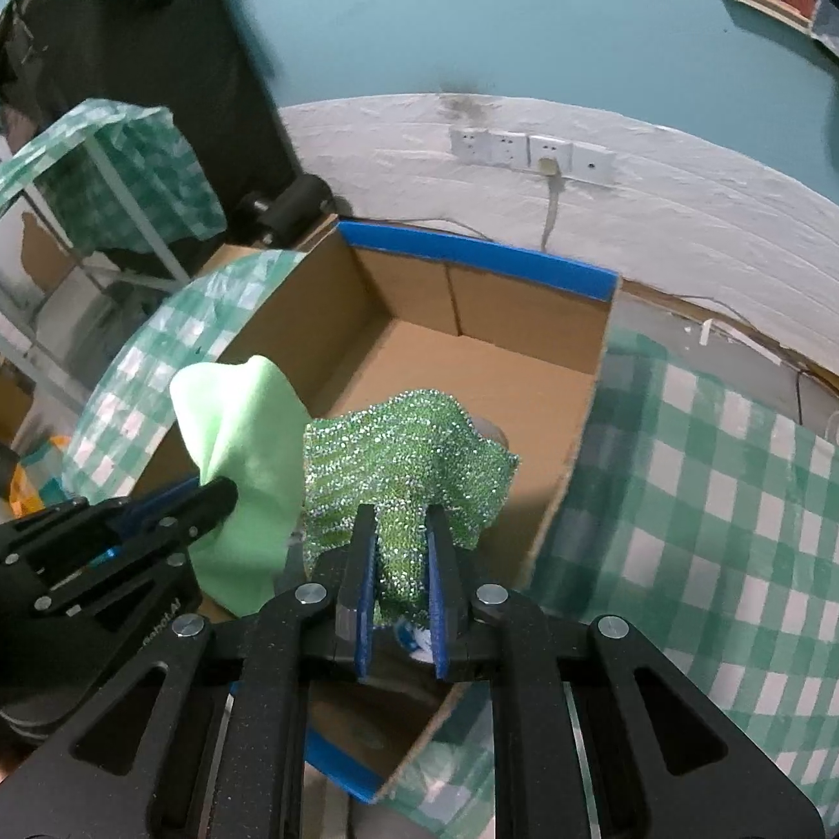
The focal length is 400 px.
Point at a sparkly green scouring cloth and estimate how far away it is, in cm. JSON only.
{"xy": [410, 452], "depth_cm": 14.0}
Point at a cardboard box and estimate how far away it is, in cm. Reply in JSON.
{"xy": [382, 313], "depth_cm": 38.5}
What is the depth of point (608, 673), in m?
0.051
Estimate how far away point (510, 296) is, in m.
0.276
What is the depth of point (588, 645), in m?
0.063
